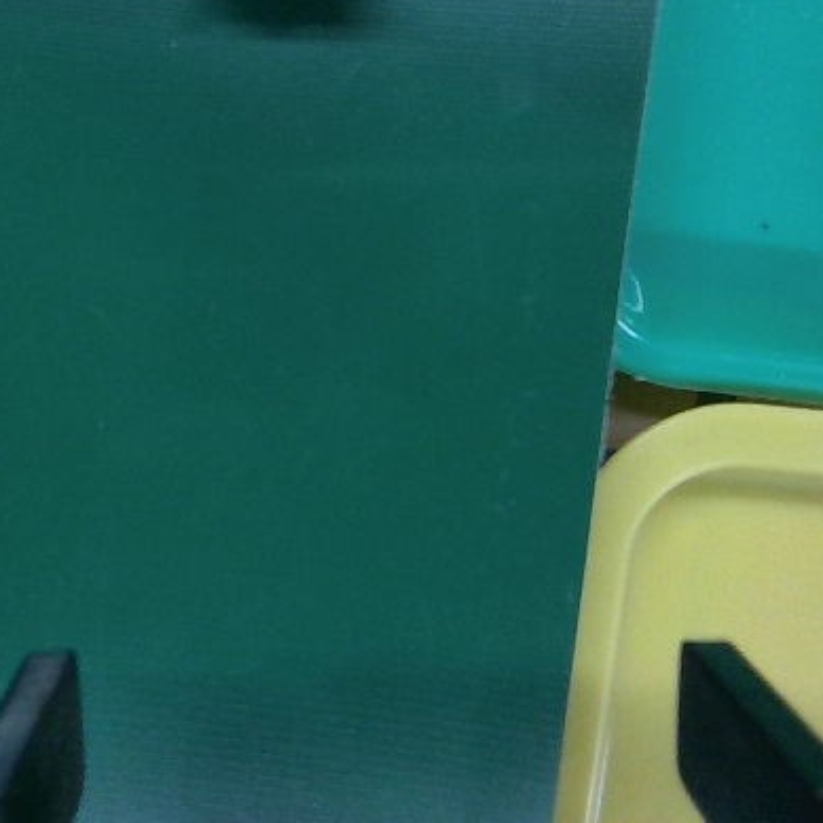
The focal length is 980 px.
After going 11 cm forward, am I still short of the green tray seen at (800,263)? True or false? false
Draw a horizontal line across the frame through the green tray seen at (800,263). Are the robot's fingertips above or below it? below
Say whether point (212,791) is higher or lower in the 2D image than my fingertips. lower
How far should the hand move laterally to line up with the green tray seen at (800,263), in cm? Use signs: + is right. 11.0
